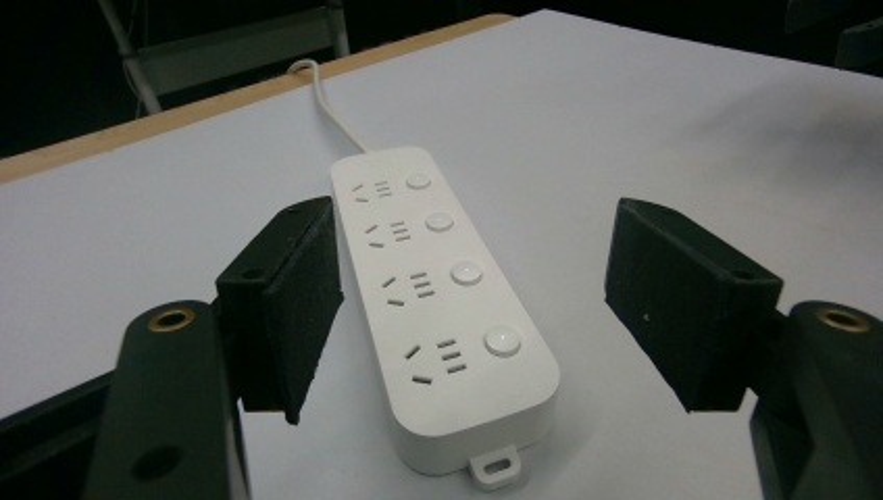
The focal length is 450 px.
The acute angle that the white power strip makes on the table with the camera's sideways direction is 73 degrees.
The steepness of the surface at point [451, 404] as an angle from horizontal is 1 degree.
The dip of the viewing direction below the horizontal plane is 41 degrees.
